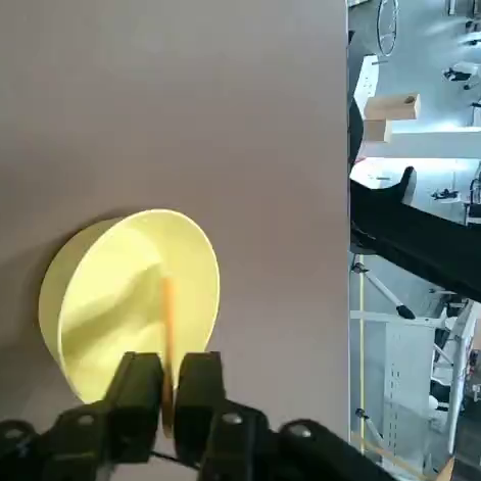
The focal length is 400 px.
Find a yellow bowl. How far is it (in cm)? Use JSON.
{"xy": [101, 285], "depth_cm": 25.1}
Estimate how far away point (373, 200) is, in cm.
90.8
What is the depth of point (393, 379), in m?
2.47
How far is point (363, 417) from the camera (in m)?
2.76
